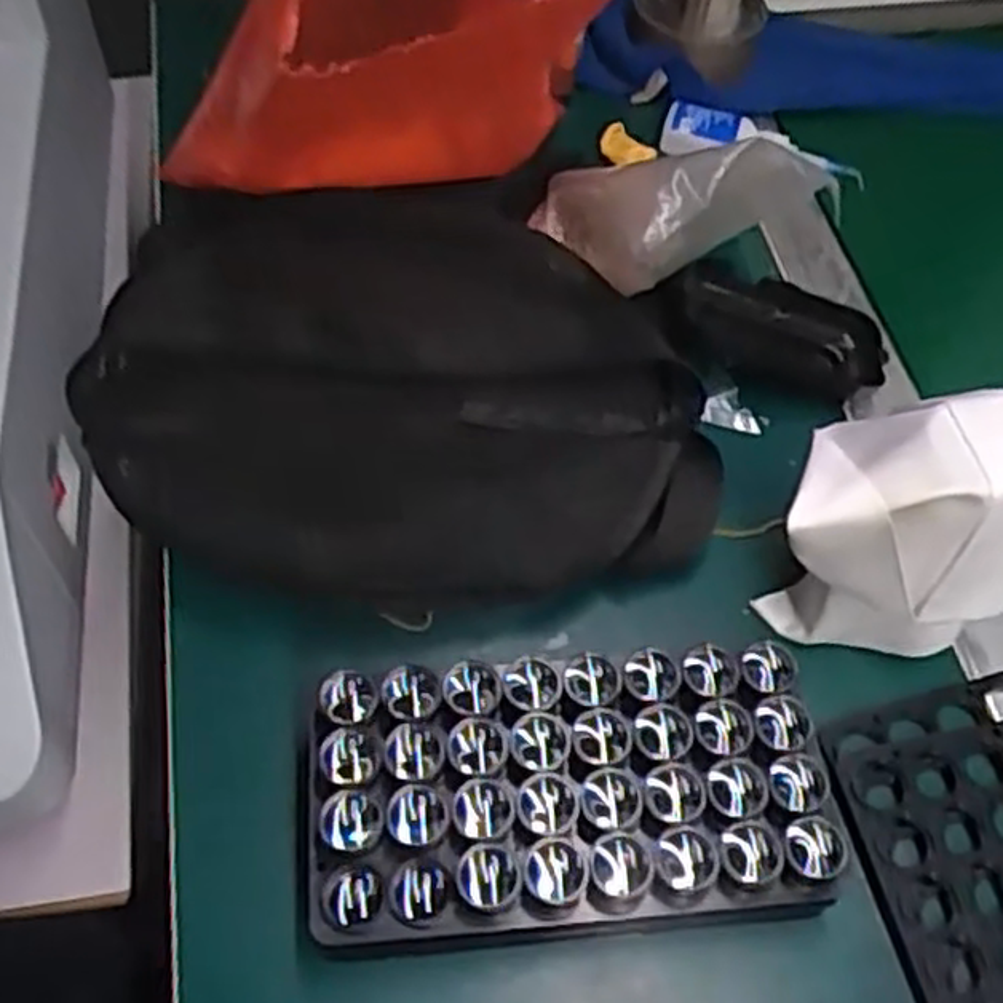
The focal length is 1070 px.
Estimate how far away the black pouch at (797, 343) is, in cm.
56.3
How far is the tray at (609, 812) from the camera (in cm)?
41.3
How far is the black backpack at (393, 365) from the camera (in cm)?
52.2
